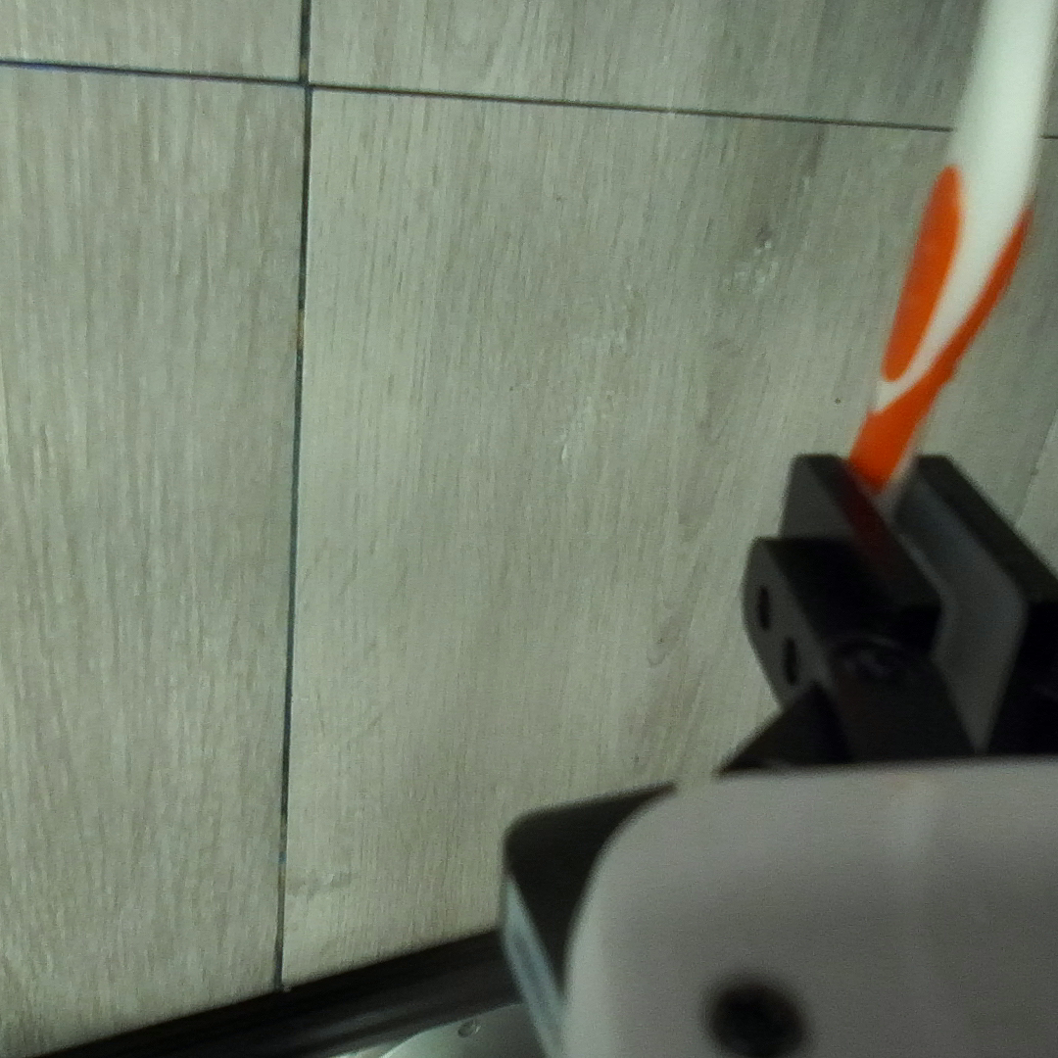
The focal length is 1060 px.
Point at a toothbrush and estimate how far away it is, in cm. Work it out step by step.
Location: (974, 225)
Edges: (919, 233), (1016, 262)
Size in the image = √((1016 - 919)² + (262 - 233)²) = 101 px
True size ≈ 1.1 cm
Depth = focal length × true size / size in the image = 1060 × 1.1 / 101 = 11.5 cm
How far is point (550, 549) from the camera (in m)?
0.342
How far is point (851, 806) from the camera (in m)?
0.081
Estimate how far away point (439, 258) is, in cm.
28.2
